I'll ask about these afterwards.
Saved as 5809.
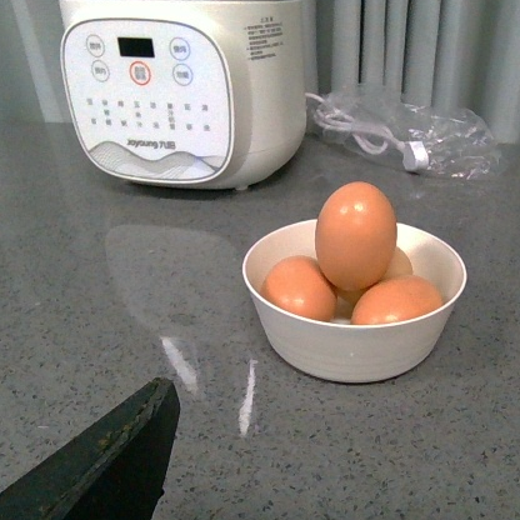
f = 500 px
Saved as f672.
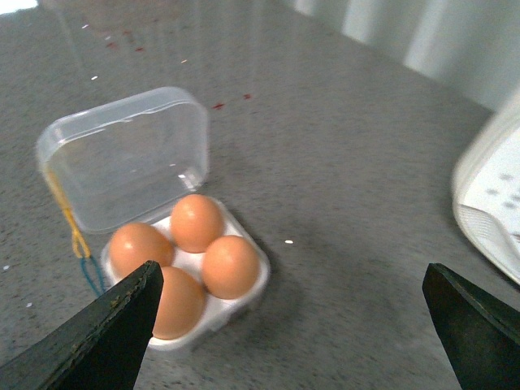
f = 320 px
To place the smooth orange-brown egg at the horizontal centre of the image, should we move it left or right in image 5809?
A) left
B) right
A
